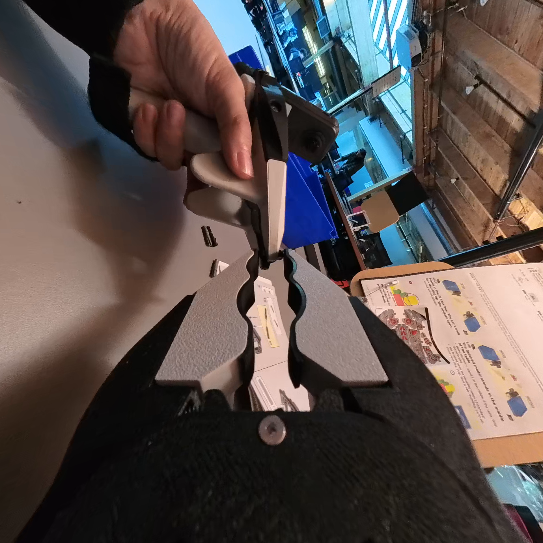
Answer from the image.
Point (355, 302): more than 65 millimeters from the lens or not?
A: Yes
B: No
Answer: A
How far is point (362, 47) away from point (25, 263)?
A: 11219 millimeters
B: 7190 millimeters
C: 17505 millimeters
Answer: B
I want to know how far point (238, 221) is from point (61, 205).
A: 178 millimeters
B: 108 millimeters
C: 295 millimeters
Answer: B
Between point (355, 302) and point (430, 45), what's the distance?
A: 13212 millimeters
B: 3312 millimeters
C: 6615 millimeters
Answer: C
In terms of distance from the camera, does point (238, 221) exceed point (362, 47)?
A: No
B: Yes
Answer: A
